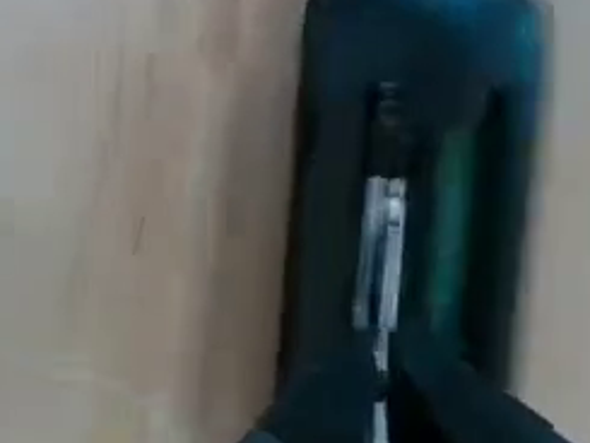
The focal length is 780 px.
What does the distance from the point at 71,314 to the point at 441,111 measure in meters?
0.071

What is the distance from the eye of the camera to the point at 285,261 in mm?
133

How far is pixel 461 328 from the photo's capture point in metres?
0.129

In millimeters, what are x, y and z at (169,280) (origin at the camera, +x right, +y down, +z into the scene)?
(-22, 10, 135)

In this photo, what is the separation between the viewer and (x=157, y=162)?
0.436ft

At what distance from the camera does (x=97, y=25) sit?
129mm

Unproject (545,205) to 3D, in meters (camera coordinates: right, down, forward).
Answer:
(0.046, -0.003, 0.143)

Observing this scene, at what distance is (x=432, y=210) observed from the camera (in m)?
0.125

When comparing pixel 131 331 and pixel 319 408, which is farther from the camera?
pixel 131 331

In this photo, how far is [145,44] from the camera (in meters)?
0.131

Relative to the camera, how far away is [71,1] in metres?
0.128

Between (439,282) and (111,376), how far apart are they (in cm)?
5.9

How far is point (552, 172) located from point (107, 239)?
0.081 metres

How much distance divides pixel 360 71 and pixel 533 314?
0.058 m

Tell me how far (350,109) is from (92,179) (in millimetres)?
45

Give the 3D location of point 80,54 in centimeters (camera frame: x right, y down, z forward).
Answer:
(-3.6, -2.8, 12.9)

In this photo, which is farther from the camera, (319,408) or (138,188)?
(138,188)

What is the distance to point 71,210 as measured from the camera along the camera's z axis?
132mm

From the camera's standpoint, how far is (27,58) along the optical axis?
128mm

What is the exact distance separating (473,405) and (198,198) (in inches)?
2.78
